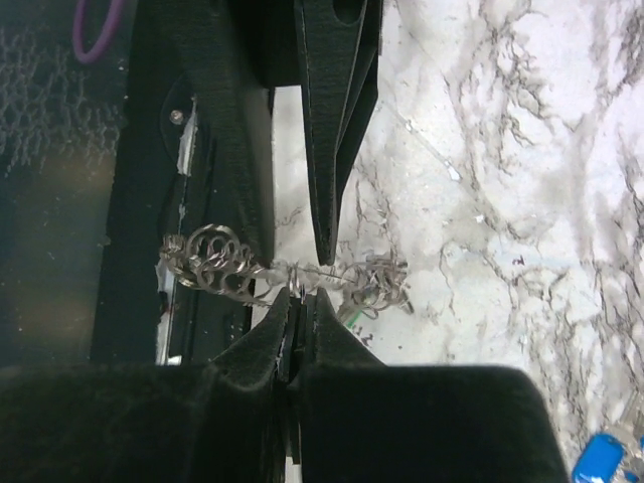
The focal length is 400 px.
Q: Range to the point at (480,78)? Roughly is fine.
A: Depth: 33 cm.
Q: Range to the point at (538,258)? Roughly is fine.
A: Depth: 31 cm.
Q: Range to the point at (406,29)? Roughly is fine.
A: Depth: 34 cm.
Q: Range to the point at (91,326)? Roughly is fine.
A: Depth: 32 cm.
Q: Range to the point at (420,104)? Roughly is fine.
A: Depth: 33 cm.
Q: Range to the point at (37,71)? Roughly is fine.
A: Depth: 34 cm.
